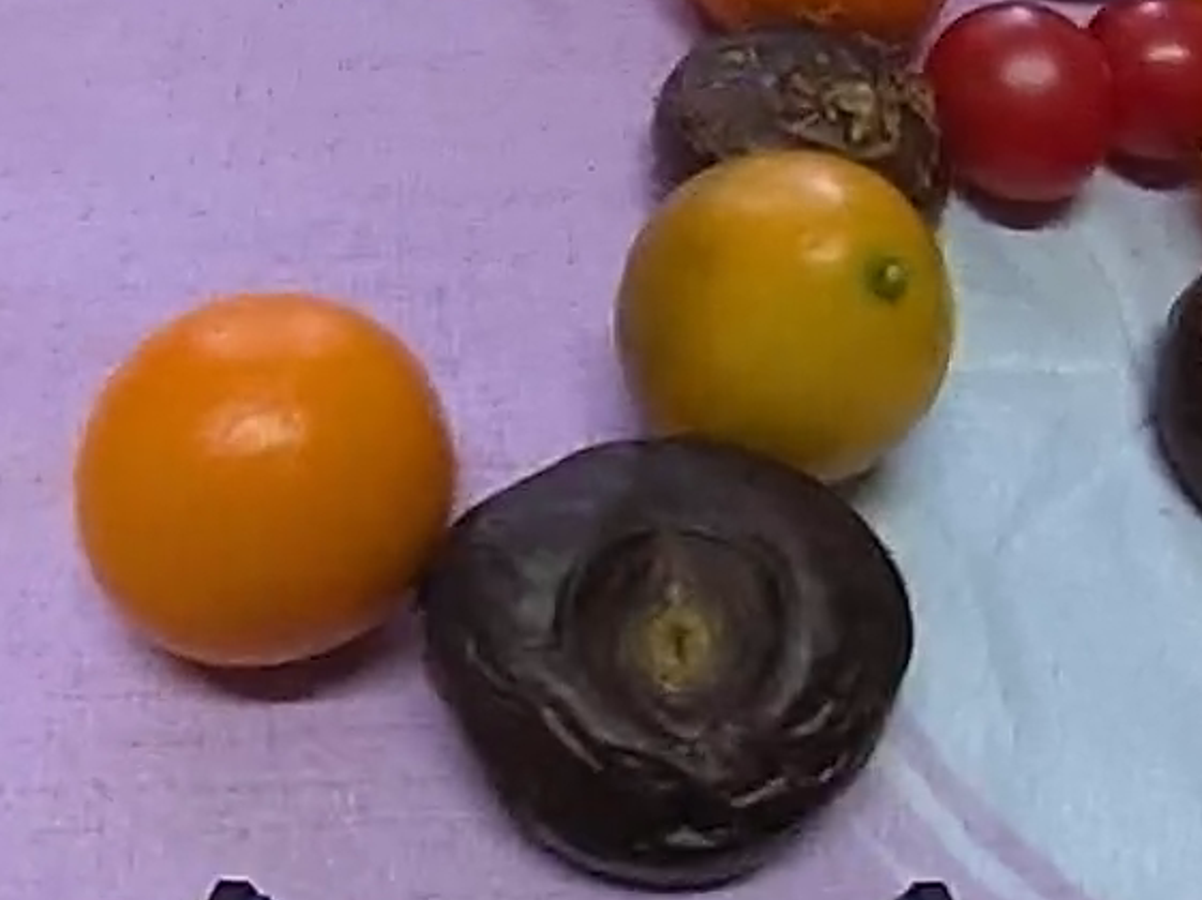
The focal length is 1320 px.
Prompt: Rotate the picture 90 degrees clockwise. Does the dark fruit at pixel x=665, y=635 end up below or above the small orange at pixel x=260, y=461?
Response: below

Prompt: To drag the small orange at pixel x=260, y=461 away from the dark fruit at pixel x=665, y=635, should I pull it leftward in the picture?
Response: yes

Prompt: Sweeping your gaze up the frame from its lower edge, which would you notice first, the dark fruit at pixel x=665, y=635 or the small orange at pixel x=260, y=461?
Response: the dark fruit

